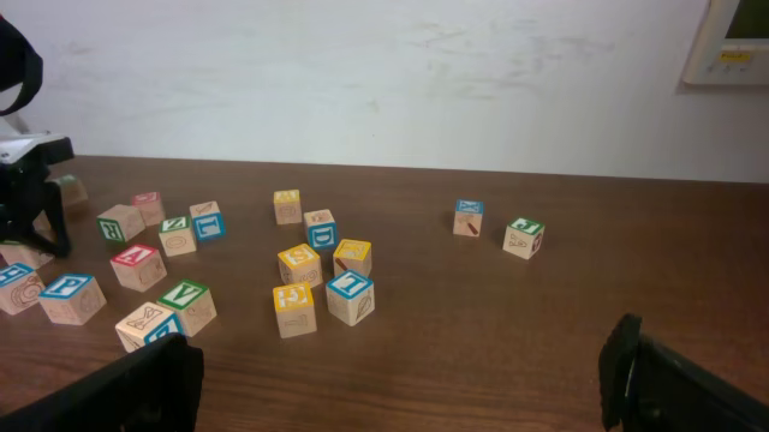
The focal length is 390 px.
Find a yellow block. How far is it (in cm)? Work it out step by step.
Pixel: (292, 295)
Edge pixels: (275, 300), (310, 293)
Span in the image = sqrt((310 - 275)**2 + (300 - 293)**2) = 36 px
Real span ~ 2.9 cm
Depth = focal length * real span / span in the image = 390 * 2.9 / 36 = 31.4 cm
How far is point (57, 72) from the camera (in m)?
0.61
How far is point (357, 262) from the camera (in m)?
0.37
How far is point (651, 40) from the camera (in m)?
0.50
